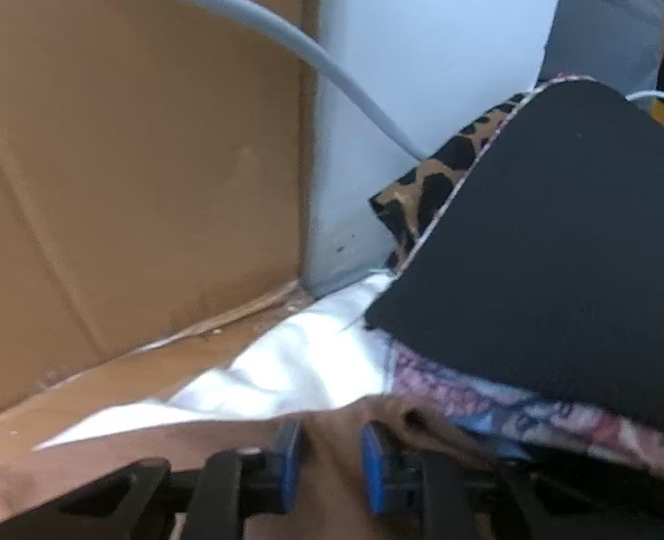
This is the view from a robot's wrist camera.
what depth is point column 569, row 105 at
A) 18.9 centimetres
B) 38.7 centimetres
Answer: A) 18.9 centimetres
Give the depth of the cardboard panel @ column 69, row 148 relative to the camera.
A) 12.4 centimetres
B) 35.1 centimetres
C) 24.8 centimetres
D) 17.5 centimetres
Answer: A) 12.4 centimetres
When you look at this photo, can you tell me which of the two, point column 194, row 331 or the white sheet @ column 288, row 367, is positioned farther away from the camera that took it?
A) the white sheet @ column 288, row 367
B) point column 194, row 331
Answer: B) point column 194, row 331
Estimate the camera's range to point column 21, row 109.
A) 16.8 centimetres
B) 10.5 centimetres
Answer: B) 10.5 centimetres
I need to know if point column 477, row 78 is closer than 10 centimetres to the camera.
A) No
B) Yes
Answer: A) No
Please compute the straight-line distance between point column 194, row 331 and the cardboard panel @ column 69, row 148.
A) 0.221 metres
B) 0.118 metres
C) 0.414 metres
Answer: B) 0.118 metres
